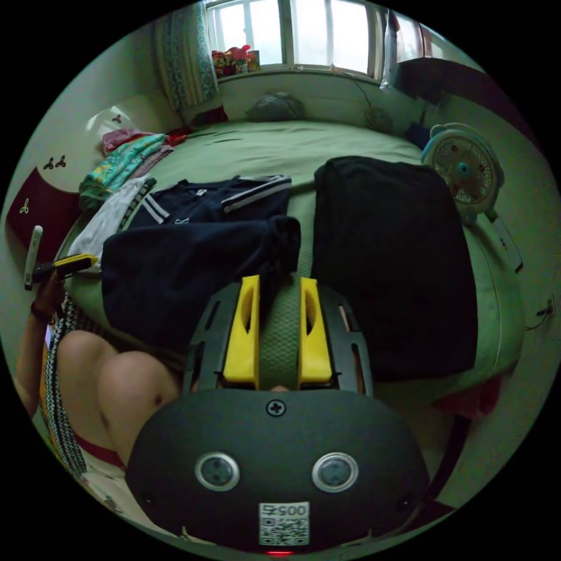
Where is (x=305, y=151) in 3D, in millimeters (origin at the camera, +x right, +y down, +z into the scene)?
(79, -457, 450)

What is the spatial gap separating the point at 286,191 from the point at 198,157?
54.3cm

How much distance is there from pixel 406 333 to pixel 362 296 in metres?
0.057

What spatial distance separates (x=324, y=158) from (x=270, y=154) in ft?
0.579

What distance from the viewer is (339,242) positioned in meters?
0.167

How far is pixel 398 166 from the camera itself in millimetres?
228

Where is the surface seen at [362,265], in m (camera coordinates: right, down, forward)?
(0.078, -0.019, 0.150)

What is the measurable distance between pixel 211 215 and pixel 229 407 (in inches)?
13.27

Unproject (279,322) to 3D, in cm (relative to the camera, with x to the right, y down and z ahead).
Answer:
(-0.4, 4.9, 21.0)

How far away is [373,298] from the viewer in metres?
0.138

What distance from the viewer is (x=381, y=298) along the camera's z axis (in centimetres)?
13.6

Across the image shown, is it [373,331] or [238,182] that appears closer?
[373,331]

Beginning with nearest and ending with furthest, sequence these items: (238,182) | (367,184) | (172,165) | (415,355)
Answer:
(415,355) → (367,184) → (238,182) → (172,165)

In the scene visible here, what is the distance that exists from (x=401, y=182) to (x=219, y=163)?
1.757ft

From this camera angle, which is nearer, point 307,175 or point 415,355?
point 415,355

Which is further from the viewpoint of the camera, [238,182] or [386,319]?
[238,182]

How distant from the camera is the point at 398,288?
13.7cm

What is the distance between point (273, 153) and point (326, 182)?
14.52 inches

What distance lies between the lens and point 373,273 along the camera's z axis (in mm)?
145

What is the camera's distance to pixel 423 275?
0.138 meters

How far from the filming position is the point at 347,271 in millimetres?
151

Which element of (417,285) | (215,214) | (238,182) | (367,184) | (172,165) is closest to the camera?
(417,285)

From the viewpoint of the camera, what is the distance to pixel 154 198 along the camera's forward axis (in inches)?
13.55
